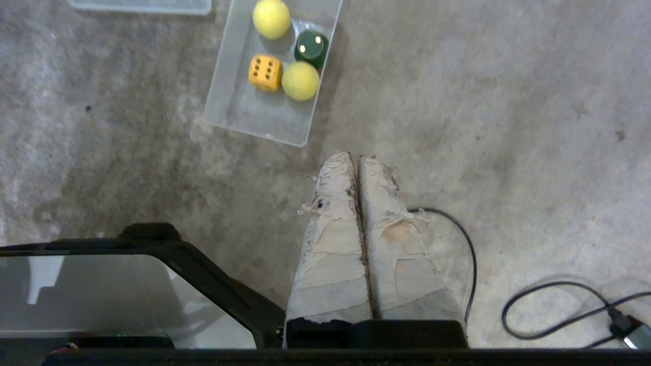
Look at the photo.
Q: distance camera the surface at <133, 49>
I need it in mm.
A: Maybe 623 millimeters.
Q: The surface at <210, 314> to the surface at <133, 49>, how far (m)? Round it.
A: It comes to 0.53 meters.
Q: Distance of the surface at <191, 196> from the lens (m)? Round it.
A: Roughly 0.63 meters.
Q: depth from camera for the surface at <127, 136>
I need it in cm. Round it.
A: 63 centimeters from the camera.
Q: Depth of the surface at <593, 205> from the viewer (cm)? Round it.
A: Close to 60 centimeters.
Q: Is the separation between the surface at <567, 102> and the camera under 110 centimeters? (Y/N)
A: Y
